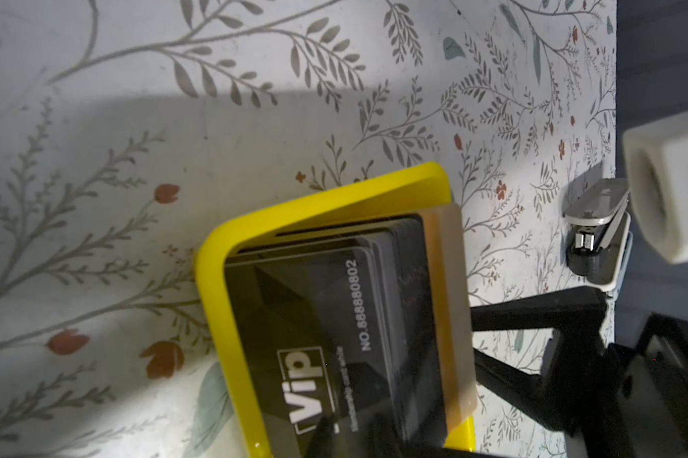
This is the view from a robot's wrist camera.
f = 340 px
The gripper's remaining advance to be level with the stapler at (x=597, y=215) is 229 mm.
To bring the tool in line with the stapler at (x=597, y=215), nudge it right.
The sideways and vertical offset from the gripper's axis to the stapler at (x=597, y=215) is 231 mm right and 33 mm down.
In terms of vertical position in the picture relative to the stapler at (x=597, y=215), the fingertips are further down.
